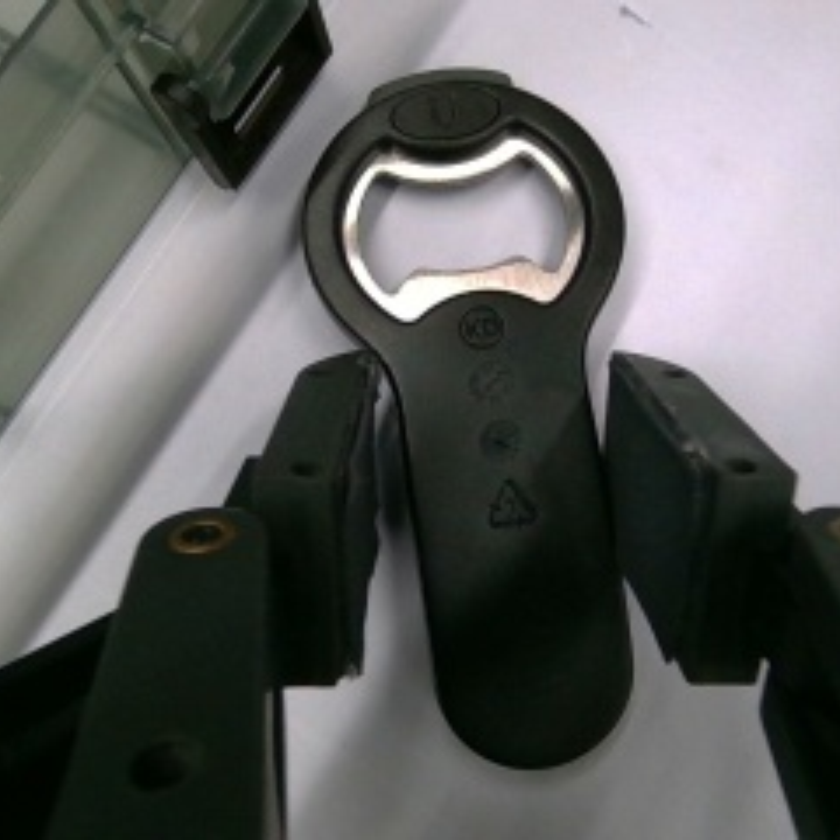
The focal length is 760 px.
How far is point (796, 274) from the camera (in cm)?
11.7
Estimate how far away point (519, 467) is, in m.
0.099
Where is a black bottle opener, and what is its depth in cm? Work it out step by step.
Position in the image: (477, 334)
Endpoints: (419, 78), (612, 722)
Size in pixels = √((612 - 419)² + (722 - 78)²) = 672 px
Real size ≈ 9.5 cm
Distance from the camera = focal length × real size / size in pixels = 760 × 9.5 / 672 = 10.7 cm
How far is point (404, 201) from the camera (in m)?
0.116
